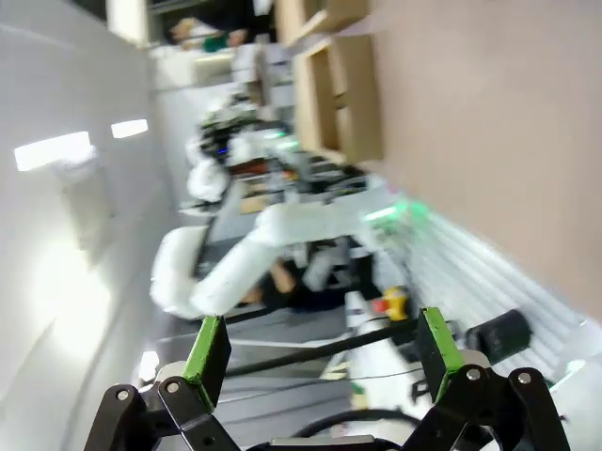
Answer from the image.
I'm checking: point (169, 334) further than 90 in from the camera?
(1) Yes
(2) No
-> (1) Yes
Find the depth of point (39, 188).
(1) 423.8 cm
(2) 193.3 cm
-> (2) 193.3 cm
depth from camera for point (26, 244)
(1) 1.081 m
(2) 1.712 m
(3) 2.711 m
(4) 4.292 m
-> (2) 1.712 m
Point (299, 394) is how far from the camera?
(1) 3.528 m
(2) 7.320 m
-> (1) 3.528 m
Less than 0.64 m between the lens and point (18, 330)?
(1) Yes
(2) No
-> (2) No
